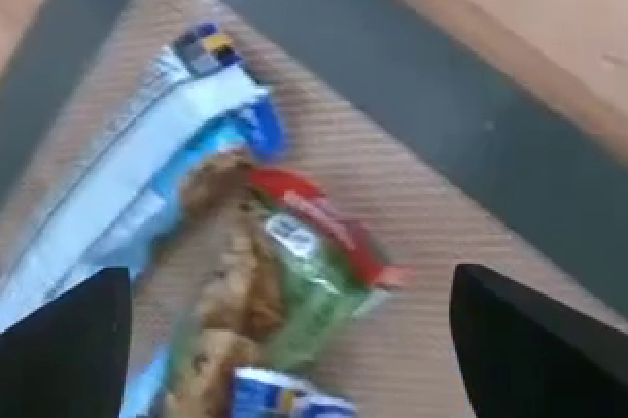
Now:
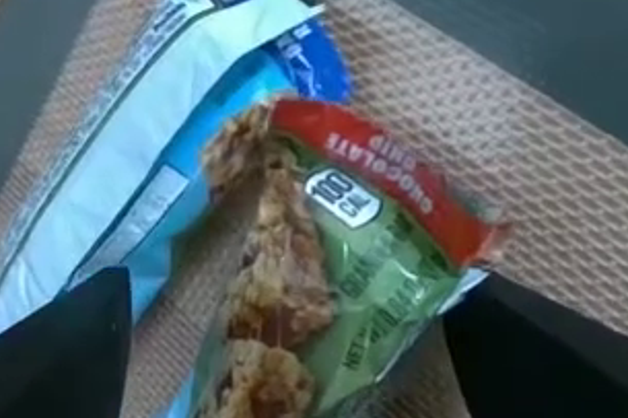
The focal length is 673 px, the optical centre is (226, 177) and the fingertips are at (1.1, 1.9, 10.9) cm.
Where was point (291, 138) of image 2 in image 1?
[257, 190]
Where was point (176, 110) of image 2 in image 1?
[159, 151]
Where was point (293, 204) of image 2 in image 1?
[258, 238]
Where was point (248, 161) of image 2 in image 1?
[208, 190]
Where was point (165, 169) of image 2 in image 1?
[149, 192]
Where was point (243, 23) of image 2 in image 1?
[212, 93]
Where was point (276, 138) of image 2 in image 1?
[245, 188]
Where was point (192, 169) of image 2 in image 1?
[168, 193]
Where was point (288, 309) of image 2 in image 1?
[252, 311]
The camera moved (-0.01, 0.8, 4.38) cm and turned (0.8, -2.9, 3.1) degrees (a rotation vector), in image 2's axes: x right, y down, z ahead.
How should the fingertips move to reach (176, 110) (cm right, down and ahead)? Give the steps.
Same point in image 1: (159, 151)
Lens distortion: small
With the camera's turn undone = (159, 151) rotated by (-0.8, 2.9, -3.1) degrees = (192, 163)
Disparity in y = 163 - 110 = 53 px
Pixels from centre = 163 - 177 = -14 px
Depth = (focal length * move down - pixels from centre * move ahead) / disparity = (673 * 0.8 - (-14) * 4.38) / 53 = (538.4 - (-61.32)) / 53 = 599.72 / 53 = 11.3 cm
Right of the camera = (x - centre x) * depth / focal length = (176 - 226) * 11.3 / 673 = -0.8 cm
Down from the camera = (y - centre y) * depth / focal length = (110 - 177) * 11.3 / 673 = -1.1 cm
Offset = (right, down, depth) - fingertips = (-0.8, -1.1, 11.3) - (1.1, 1.9, 10.9) = (-1.9, -3.0, 0.4) cm
Between the fingers? no
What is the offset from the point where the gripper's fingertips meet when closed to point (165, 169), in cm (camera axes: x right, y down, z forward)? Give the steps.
Same point in image 1: (149, 192)
Lens distortion: small
With the camera's turn undone = (149, 192) rotated by (-0.8, 2.9, -3.1) degrees = (184, 205)
Disparity in y = 205 - 169 = 36 px
Pixels from centre = 205 - 177 = 28 px
Depth = (focal length * move down - pixels from centre * move ahead) / disparity = (673 * 0.8 - 28 * 4.38) / 36 = (538.4 - 122.64) / 36 = 415.76 / 36 = 11.5 cm
Right of the camera = (x - centre x) * depth / focal length = (165 - 226) * 11.5 / 673 = -1.0 cm
Down from the camera = (y - centre y) * depth / focal length = (169 - 177) * 11.5 / 673 = -0.1 cm
Offset = (right, down, depth) - fingertips = (-1.0, -0.1, 11.5) - (1.1, 1.9, 10.9) = (-2.1, -2.0, 0.6) cm
Between the fingers? maybe
